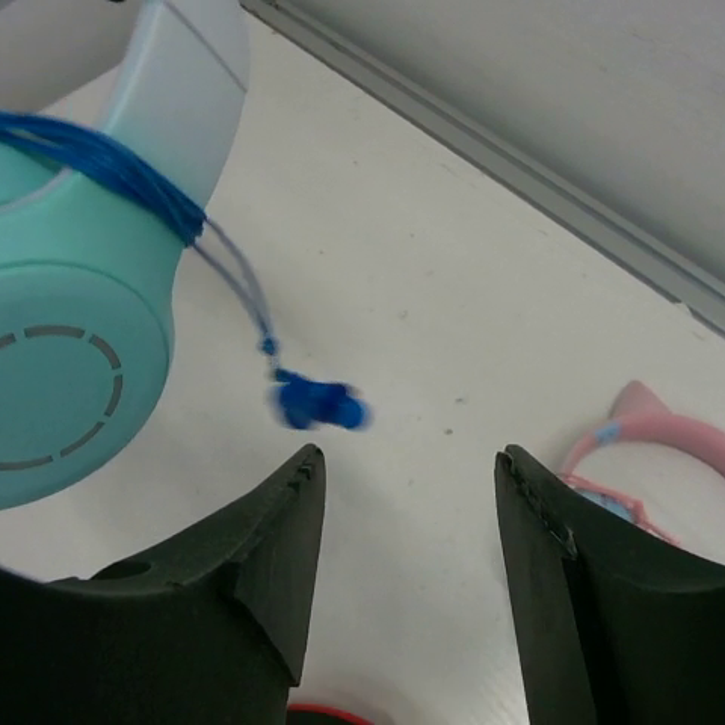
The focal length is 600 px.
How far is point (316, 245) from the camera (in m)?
0.528
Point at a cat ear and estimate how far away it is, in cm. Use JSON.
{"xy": [638, 399], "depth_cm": 43.0}
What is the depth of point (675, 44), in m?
0.425
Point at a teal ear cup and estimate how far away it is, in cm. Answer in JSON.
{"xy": [50, 283], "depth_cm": 10.6}
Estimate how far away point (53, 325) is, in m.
0.110
